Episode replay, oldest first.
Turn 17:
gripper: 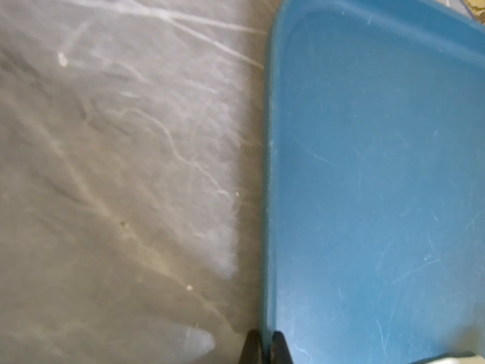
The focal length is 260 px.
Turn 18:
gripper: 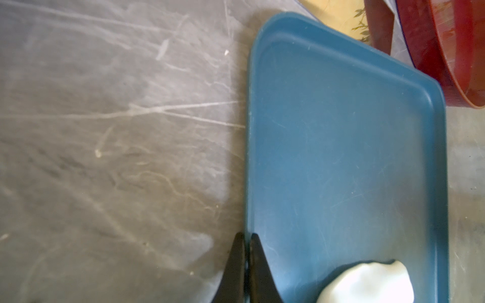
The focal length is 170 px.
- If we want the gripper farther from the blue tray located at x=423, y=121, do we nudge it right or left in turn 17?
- Left.
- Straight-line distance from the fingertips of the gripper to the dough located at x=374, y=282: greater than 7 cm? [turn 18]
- Yes.
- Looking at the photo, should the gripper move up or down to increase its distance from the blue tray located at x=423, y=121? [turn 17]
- Down.
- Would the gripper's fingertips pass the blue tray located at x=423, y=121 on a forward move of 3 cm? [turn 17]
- No.
